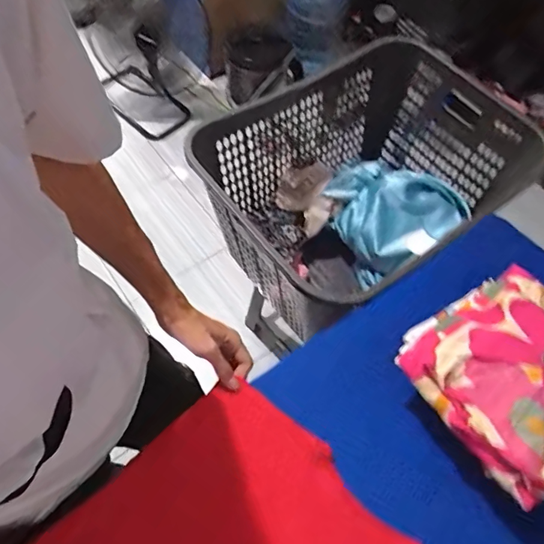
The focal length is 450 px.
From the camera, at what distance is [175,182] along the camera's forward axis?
1.736 m

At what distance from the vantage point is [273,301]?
0.892 meters

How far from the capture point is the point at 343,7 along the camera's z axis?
1990mm

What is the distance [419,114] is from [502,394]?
0.698 m

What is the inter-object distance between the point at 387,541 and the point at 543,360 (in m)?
0.272

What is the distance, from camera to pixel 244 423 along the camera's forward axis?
0.541 meters

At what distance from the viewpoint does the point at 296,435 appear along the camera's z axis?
53.1 centimetres

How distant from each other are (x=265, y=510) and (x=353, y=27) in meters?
2.012

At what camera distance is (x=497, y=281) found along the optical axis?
0.591 m

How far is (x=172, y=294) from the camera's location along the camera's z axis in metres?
0.521

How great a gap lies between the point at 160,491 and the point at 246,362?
23.3cm

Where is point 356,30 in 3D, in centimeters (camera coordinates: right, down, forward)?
(37.4, -106.1, 197.9)

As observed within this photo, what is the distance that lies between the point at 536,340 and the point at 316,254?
0.592 meters

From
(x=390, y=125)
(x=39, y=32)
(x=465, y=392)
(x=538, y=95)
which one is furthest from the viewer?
(x=538, y=95)

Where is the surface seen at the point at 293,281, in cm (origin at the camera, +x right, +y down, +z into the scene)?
(3.1, 1.4, 62.5)

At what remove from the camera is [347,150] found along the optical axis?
109.9 centimetres

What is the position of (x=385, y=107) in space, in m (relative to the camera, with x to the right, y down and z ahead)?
(0.276, -0.399, 1.085)

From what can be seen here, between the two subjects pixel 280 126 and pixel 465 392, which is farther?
pixel 280 126

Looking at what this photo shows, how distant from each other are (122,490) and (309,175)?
2.275 ft

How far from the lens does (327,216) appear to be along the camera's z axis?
100.8 centimetres

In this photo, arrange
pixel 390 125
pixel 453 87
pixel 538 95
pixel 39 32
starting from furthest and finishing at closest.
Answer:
1. pixel 538 95
2. pixel 390 125
3. pixel 453 87
4. pixel 39 32

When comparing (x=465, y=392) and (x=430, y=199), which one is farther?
(x=430, y=199)

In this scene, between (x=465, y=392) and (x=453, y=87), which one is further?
(x=453, y=87)
